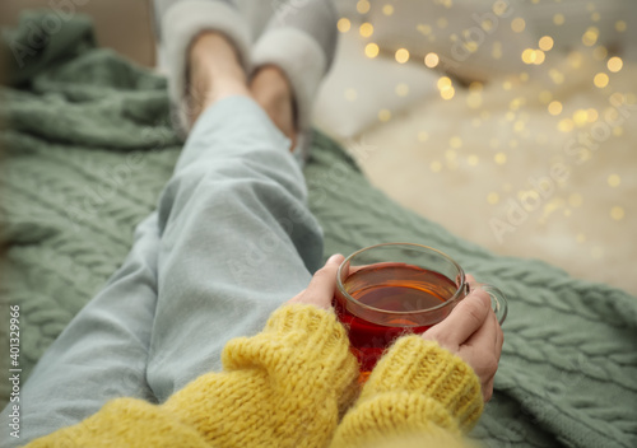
From one end to the other, the cup of tea at (x=399, y=295) is roughly 4.5 inches.
The cup of tea at (x=399, y=295) has a depth from the camera of 25.4 inches.
